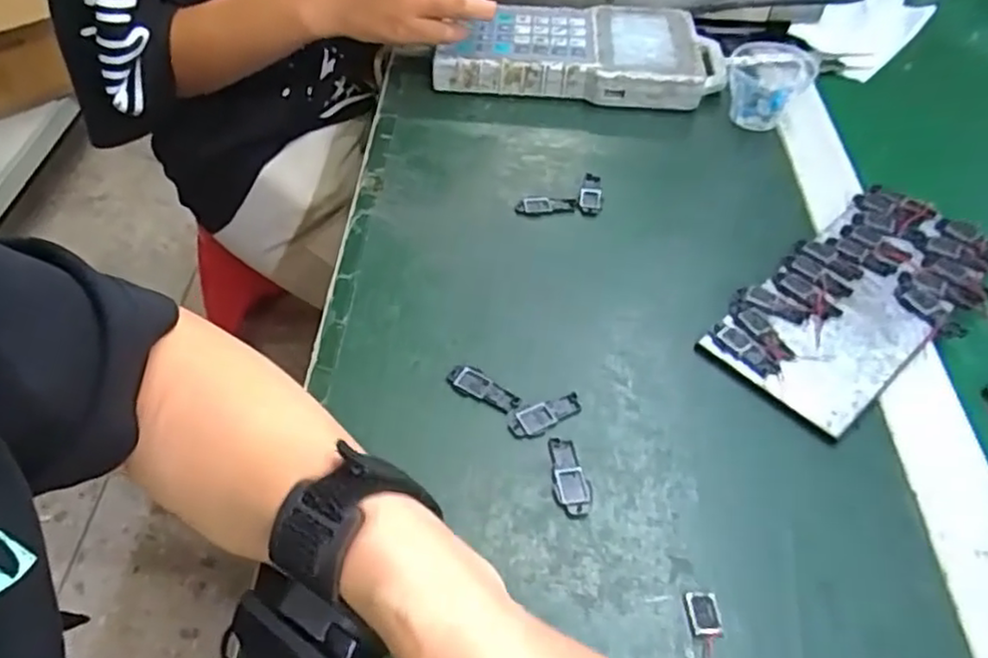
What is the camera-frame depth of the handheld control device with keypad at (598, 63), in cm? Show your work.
Edge pixels: (434, 48), (725, 65)
Actual span across the view: about 23.7 cm
Span in pixels = sqrt((725 - 434)^2 + (65 - 48)^2) = 291 px
Focal length: about 700 px
Distance from the camera = focal length * actual span / span in pixels = 700 * 23.7 / 291 = 57.0 cm
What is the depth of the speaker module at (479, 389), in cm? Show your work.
Edge pixels: (450, 371), (519, 406)
Actual span across the view: about 4.1 cm
Span in pixels = sqrt((519 - 450)^2 + (406 - 371)^2) = 77 px
Distance from the camera = focal length * actual span / span in pixels = 700 * 4.1 / 77 = 37.3 cm
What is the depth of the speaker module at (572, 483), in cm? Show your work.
Edge pixels: (566, 439), (575, 518)
Actual span across the view: about 3.8 cm
Span in pixels = sqrt((575 - 566)^2 + (518 - 439)^2) = 80 px
Distance from the camera = focal length * actual span / span in pixels = 700 * 3.8 / 80 = 33.2 cm
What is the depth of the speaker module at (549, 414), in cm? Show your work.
Edge pixels: (509, 428), (580, 406)
Actual span across the view: about 3.9 cm
Span in pixels = sqrt((580 - 509)^2 + (428 - 406)^2) = 74 px
Distance from the camera = focal length * actual span / span in pixels = 700 * 3.9 / 74 = 36.9 cm
